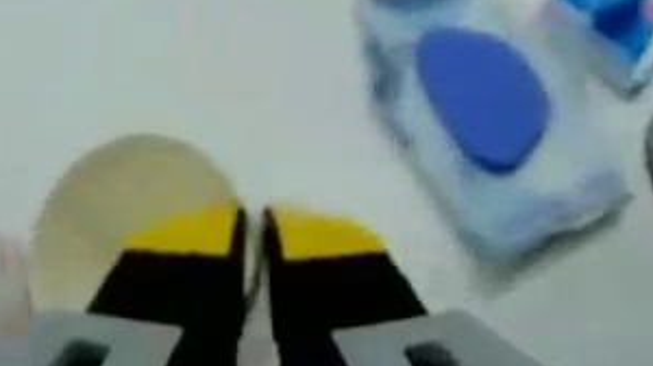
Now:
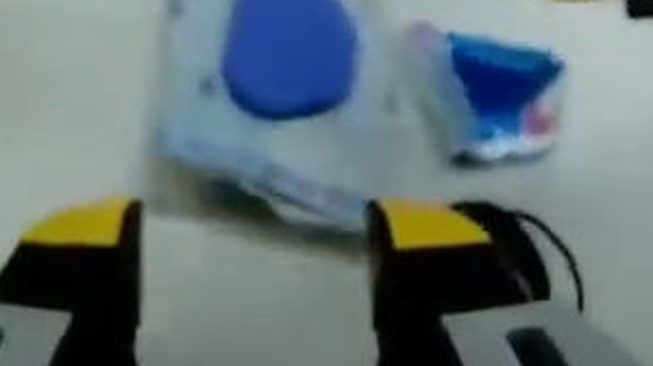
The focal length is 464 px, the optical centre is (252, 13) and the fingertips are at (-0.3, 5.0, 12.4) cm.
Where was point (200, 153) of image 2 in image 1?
[514, 231]
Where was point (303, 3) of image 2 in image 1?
[470, 55]
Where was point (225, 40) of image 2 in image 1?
[447, 130]
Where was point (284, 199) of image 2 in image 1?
[576, 216]
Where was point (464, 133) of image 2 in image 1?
[624, 67]
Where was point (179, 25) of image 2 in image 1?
[415, 148]
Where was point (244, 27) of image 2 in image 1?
[451, 108]
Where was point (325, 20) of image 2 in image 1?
[494, 58]
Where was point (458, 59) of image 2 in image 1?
[596, 19]
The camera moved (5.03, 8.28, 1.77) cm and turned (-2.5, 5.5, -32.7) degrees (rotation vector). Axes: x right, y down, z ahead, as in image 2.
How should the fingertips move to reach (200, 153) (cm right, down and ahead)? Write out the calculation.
Match in image 1: (514, 231)
Lens distortion: too large to triangulate
Depth ≈ 17.0 cm
Right of the camera ≈ -2.0 cm
Down from the camera ≈ 5.3 cm
Offset = (right, down, depth) - fingertips = (-2.0, 5.3, 17.0) - (-0.3, 5.0, 12.4) = (-1.7, 0.3, 4.6) cm
Between the fingers? no
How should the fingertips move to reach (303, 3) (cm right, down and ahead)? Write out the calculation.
Match in image 1: (470, 55)
Lens distortion: too large to triangulate
Depth ≈ 26.2 cm
Right of the camera = (x - centre x) · depth / focal length = (303 - 252) · 26.2 / 464 = 2.9 cm
Down from the camera = (y - centre y) · depth / focal length = (3 - 13) · 26.2 / 464 = -0.6 cm
Offset = (right, down, depth) - fingertips = (2.9, -0.6, 26.2) - (-0.3, 5.0, 12.4) = (3.2, -5.6, 13.8) cm
Between the fingers? no
